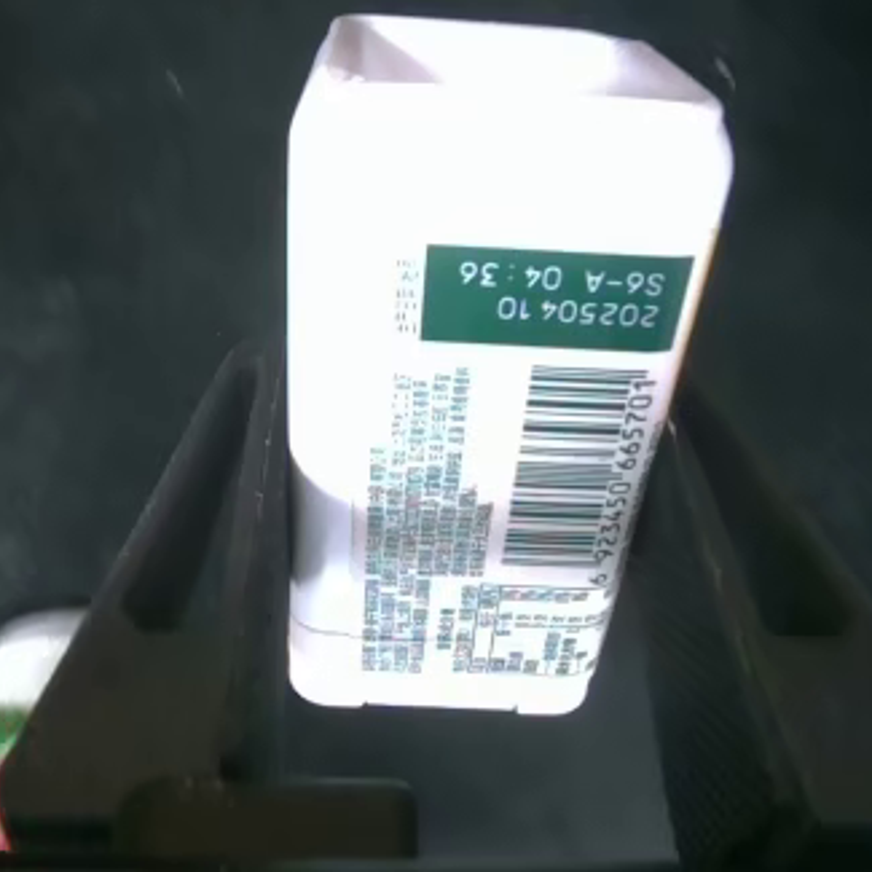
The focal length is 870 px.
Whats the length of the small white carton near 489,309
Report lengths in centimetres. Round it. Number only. 9
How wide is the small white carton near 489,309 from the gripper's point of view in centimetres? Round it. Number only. 4
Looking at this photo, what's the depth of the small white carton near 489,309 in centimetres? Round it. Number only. 9
